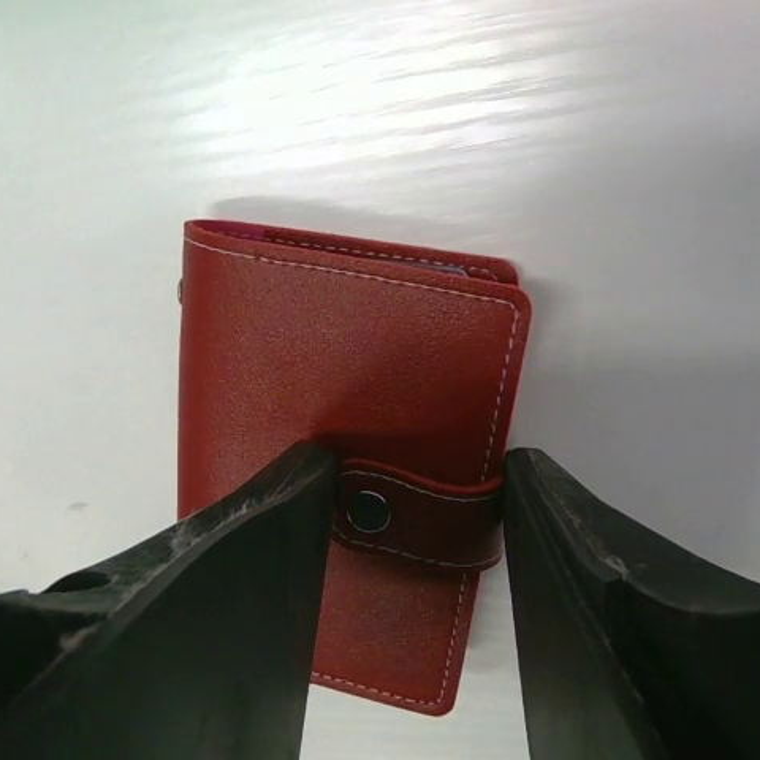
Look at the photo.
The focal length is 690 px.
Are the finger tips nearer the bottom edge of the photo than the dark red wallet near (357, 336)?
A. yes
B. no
A
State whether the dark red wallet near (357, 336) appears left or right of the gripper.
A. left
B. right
A
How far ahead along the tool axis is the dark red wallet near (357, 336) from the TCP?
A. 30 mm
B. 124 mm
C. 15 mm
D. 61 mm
C
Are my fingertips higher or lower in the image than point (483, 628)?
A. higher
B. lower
A
